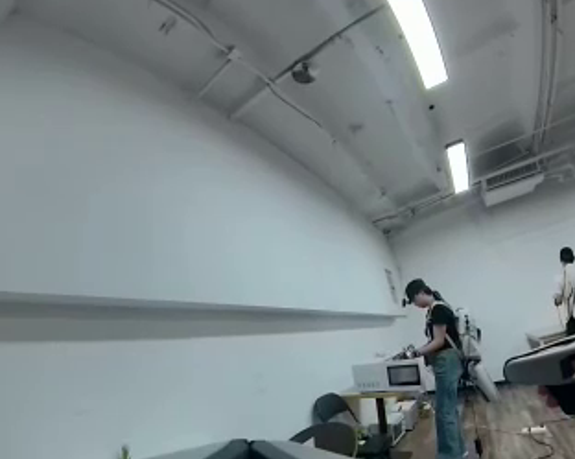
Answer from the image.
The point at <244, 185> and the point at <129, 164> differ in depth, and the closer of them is the point at <129, 164>.
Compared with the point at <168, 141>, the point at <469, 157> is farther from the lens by 2.5 meters.
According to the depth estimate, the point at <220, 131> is 2.1 meters from the camera.
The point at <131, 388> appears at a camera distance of 0.9 meters.
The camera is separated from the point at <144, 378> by 1.0 meters.
